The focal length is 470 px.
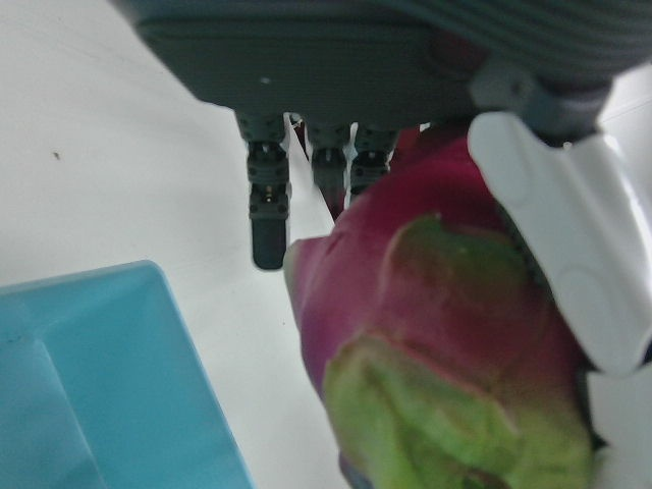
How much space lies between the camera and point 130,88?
489mm

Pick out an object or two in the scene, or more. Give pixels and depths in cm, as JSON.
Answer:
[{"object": "fruit", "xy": [448, 336], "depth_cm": 8.2}]

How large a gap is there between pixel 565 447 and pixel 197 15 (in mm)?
95

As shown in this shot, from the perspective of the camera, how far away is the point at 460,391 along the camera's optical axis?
0.257ft

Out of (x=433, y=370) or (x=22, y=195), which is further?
(x=22, y=195)

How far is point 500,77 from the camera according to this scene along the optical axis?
0.243 ft

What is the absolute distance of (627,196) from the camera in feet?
0.228

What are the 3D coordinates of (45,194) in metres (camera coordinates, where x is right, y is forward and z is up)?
(-0.204, 0.340, 0.035)

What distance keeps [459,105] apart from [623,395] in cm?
5.9

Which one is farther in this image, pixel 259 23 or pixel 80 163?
pixel 80 163

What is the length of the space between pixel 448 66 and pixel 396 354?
2.03 inches

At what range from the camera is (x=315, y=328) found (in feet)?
0.331

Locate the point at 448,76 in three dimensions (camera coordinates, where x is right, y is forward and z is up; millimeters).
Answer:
(22, 86, 30)

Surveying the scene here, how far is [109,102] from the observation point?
1.468 feet

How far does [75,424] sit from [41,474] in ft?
0.109

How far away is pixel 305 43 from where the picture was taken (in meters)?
0.081

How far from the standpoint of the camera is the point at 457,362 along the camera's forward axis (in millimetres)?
80

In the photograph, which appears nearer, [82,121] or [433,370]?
[433,370]
